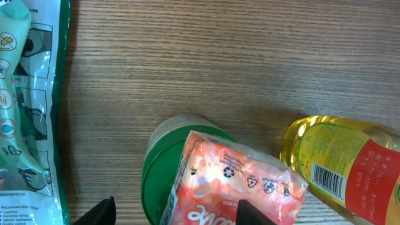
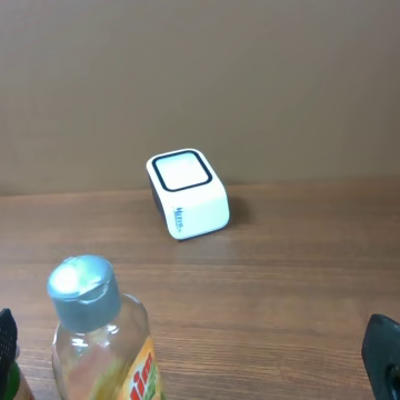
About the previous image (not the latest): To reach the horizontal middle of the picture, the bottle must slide left.
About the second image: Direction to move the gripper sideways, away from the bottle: right.
